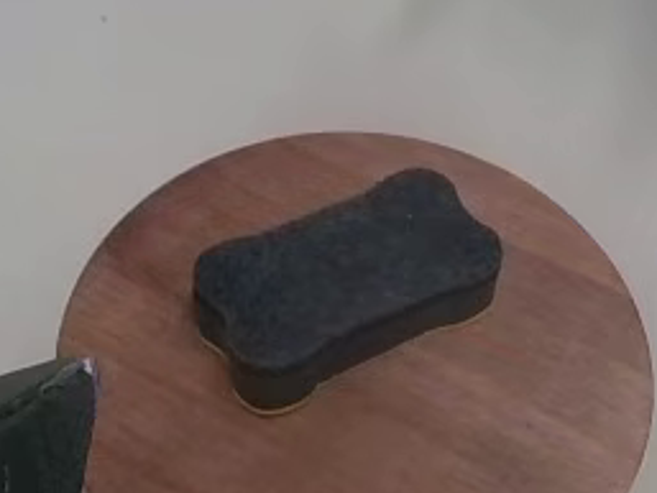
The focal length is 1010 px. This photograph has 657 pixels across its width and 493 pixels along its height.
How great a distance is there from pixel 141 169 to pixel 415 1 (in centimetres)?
11.0

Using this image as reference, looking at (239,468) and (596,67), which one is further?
(596,67)

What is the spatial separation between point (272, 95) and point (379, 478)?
127mm

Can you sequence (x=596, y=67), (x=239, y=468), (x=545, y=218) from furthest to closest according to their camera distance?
1. (x=596, y=67)
2. (x=545, y=218)
3. (x=239, y=468)

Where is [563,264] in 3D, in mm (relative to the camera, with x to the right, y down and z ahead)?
(59, 5, 251)

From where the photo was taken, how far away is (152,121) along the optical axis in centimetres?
28.8

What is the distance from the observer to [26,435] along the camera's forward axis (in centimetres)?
8.4

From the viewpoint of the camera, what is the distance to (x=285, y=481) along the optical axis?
0.213 metres

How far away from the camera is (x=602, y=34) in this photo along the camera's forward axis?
32.1 centimetres

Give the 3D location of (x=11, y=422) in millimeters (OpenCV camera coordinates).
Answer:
(-25, 14, 81)

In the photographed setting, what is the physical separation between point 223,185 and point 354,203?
4.2 centimetres

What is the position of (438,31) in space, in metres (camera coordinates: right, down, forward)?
(0.034, -0.067, 0.318)

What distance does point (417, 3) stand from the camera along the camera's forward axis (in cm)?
32.7

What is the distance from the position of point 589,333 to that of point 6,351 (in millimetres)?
138

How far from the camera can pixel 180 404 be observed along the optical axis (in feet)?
0.734

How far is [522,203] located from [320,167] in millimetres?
54

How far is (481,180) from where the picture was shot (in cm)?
26.8

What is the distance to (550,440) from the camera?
22.1 centimetres

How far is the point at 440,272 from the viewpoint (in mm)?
228

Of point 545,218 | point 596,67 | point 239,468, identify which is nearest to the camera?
point 239,468

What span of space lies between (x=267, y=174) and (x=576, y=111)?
97 mm
